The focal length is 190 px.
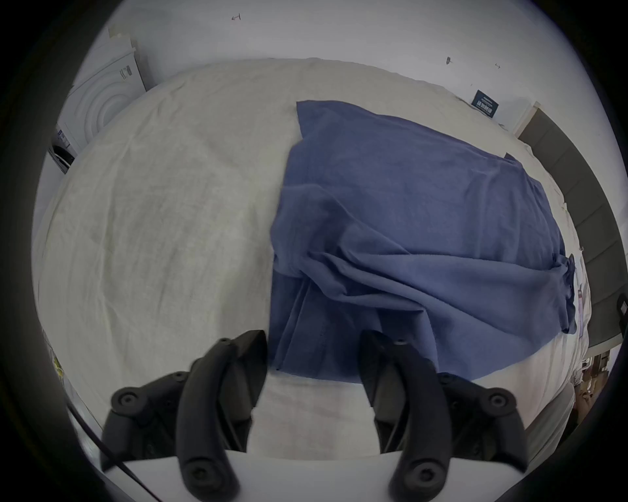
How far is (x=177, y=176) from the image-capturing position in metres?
0.16

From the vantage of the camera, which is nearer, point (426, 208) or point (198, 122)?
point (426, 208)

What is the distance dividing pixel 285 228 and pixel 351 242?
0.05 metres

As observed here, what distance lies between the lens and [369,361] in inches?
4.15

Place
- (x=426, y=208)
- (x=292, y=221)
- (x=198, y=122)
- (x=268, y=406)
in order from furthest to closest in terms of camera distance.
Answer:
1. (x=198, y=122)
2. (x=426, y=208)
3. (x=292, y=221)
4. (x=268, y=406)

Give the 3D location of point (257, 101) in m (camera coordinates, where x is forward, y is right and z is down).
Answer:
(0.223, -0.090, -0.239)

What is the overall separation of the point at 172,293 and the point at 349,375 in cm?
14.5

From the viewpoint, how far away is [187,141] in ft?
0.59

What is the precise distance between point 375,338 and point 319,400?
0.06 m

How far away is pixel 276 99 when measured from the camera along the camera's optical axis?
22.6 cm

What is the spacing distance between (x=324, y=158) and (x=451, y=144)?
23.8 cm

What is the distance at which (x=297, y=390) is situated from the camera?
0.316ft

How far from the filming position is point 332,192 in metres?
0.15

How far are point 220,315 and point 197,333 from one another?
0.02 meters

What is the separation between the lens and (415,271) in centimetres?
14.9

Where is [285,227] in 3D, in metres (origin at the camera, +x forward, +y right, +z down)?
(0.134, -0.021, -0.018)

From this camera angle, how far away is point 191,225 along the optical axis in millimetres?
134

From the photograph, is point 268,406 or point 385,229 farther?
point 385,229

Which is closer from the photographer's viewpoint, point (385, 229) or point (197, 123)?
point (385, 229)

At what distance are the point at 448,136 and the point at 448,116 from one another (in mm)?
152

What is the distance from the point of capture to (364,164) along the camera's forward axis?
0.562 feet

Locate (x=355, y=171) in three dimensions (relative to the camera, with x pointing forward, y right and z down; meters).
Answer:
(0.166, 0.039, -0.078)

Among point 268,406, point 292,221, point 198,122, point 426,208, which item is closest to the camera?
point 268,406
